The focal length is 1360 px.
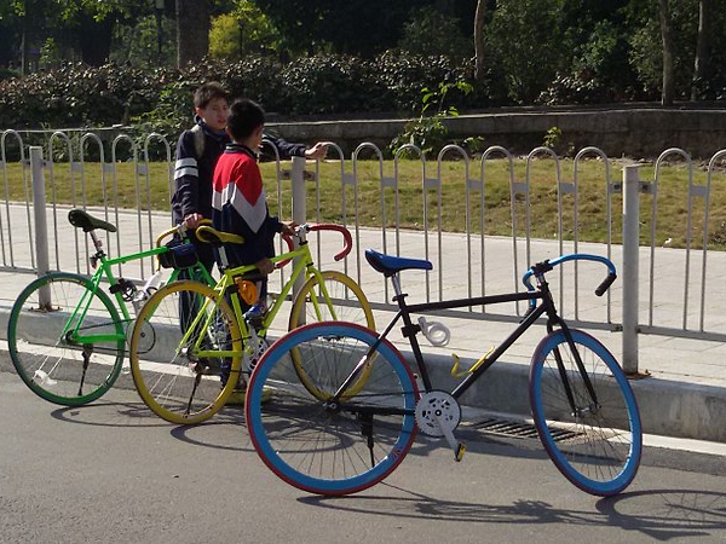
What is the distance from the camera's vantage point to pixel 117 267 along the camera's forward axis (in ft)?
30.7

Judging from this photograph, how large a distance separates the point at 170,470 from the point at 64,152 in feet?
40.6

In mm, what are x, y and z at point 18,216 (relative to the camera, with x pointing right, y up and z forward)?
(-3752, 600, 14833)

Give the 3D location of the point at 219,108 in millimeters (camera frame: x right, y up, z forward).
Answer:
(-806, 921, 7655)

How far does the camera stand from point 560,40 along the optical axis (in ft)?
85.3

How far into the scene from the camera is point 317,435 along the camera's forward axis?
6.15m

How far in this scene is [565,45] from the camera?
26.1 m

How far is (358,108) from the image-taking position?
2327cm

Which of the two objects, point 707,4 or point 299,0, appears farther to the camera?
point 299,0

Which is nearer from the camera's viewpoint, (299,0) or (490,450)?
(490,450)

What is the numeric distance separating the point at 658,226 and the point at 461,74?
1139 centimetres

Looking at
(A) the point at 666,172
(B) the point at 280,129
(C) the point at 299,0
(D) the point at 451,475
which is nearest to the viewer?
(D) the point at 451,475

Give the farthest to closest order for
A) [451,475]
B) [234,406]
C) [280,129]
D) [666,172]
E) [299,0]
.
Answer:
[299,0] > [280,129] > [666,172] > [234,406] > [451,475]

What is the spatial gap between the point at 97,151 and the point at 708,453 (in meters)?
14.4

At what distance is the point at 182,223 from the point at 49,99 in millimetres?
17384

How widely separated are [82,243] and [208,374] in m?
6.29

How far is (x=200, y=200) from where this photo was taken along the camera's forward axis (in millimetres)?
7685

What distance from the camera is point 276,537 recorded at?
5256mm

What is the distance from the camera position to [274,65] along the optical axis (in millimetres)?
24474

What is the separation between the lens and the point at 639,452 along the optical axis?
5.93 m

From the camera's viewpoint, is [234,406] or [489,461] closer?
[489,461]

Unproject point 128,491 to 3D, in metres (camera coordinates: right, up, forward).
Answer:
(-1.01, -0.95, 5.88)

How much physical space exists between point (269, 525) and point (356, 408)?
0.76 metres
